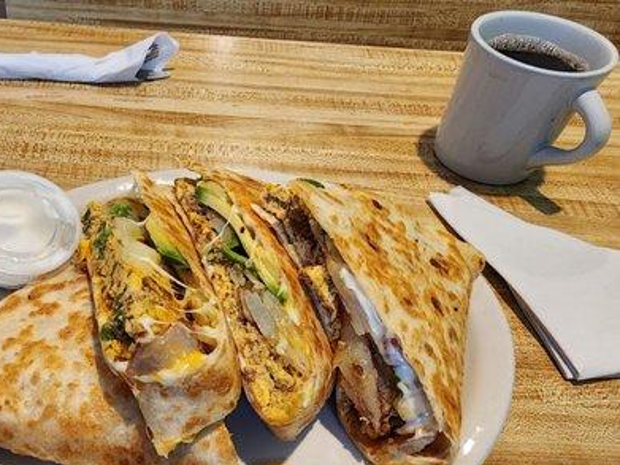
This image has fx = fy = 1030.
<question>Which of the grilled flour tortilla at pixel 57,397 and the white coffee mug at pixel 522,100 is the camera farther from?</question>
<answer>The white coffee mug, by depth.</answer>
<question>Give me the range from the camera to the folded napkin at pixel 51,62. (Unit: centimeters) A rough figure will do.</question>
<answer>Close to 76 centimeters.</answer>
